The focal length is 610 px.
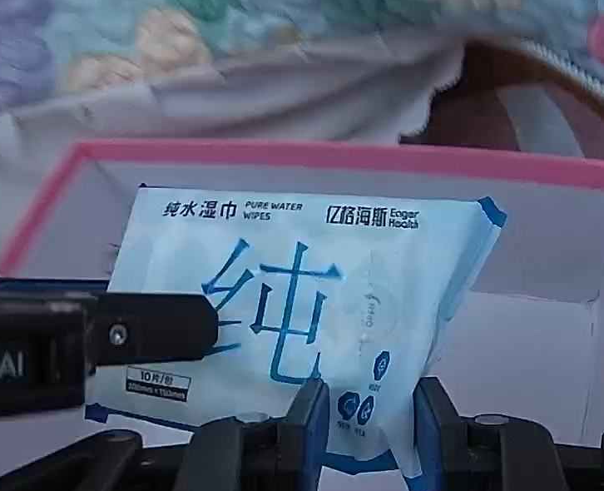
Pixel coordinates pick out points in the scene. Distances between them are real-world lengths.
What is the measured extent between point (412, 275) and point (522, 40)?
0.473 feet

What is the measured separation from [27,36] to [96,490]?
0.330 meters

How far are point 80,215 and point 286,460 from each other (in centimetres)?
25.8

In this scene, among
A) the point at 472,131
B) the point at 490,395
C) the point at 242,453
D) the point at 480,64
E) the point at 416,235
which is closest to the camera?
the point at 242,453

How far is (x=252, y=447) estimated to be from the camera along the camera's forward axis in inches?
3.68

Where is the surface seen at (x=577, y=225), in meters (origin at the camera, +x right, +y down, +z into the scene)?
(0.113, -0.008, 0.237)

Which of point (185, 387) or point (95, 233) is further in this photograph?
point (95, 233)

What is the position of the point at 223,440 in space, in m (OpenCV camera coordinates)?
(-0.012, 0.028, 0.088)

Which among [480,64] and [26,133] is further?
[26,133]

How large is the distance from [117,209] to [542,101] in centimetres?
23.5

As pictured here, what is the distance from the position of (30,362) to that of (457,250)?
9.5cm

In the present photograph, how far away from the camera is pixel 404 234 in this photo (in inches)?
5.74

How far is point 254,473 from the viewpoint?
9.0 centimetres

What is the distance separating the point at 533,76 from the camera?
26.3 cm

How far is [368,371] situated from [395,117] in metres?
0.224

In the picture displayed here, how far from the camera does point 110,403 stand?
0.159 metres

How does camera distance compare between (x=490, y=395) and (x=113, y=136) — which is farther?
(x=113, y=136)

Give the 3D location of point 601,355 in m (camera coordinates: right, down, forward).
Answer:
(0.126, 0.047, 0.237)

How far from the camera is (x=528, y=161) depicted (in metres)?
0.225

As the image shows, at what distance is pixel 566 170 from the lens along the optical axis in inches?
8.66

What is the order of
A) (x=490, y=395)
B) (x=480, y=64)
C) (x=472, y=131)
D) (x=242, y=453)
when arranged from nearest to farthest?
(x=242, y=453) < (x=490, y=395) < (x=480, y=64) < (x=472, y=131)

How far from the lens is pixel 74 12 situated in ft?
1.068

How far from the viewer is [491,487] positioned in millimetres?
87
